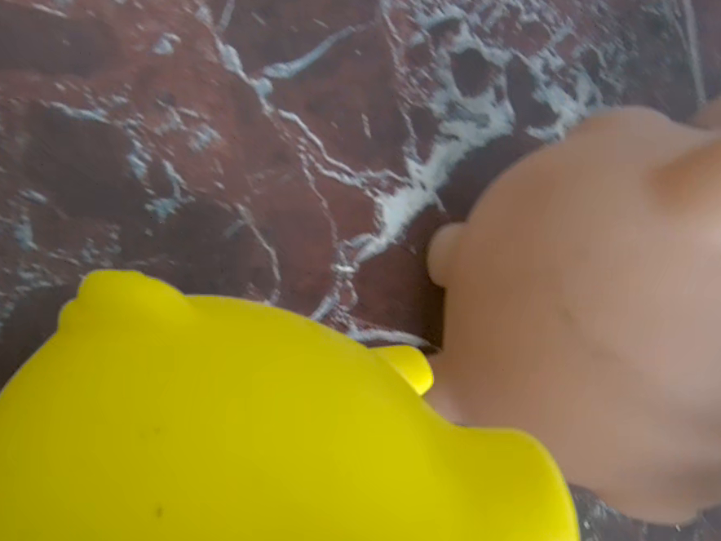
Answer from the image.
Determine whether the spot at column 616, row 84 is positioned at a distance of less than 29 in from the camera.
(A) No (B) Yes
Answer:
(B)
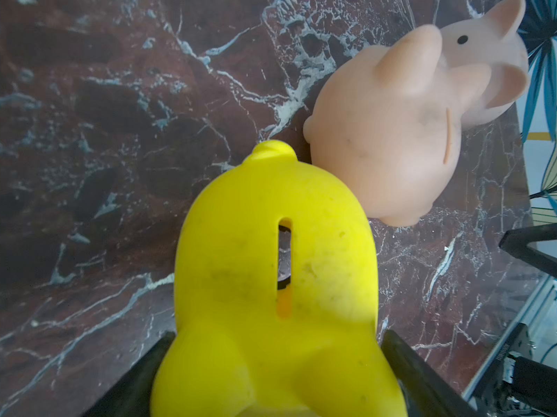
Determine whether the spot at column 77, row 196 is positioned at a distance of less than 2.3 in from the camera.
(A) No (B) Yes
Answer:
(A)
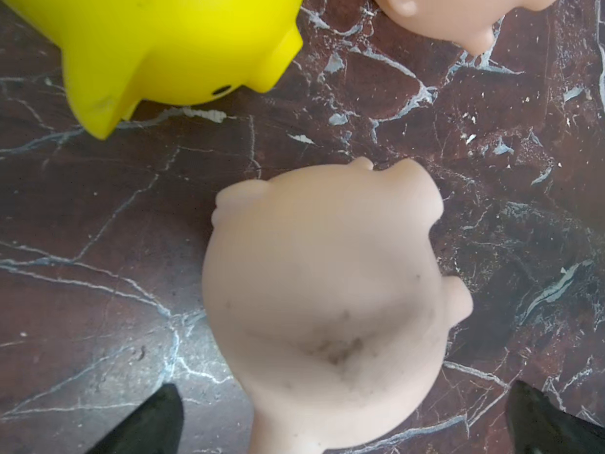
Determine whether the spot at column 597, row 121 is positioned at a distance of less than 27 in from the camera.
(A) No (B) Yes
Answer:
(B)
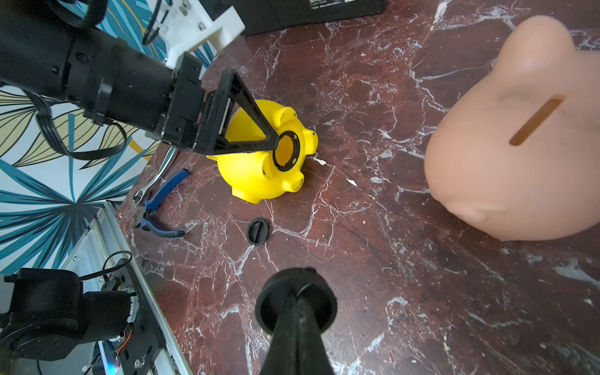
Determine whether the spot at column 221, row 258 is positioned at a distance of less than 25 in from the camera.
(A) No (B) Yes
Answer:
(B)
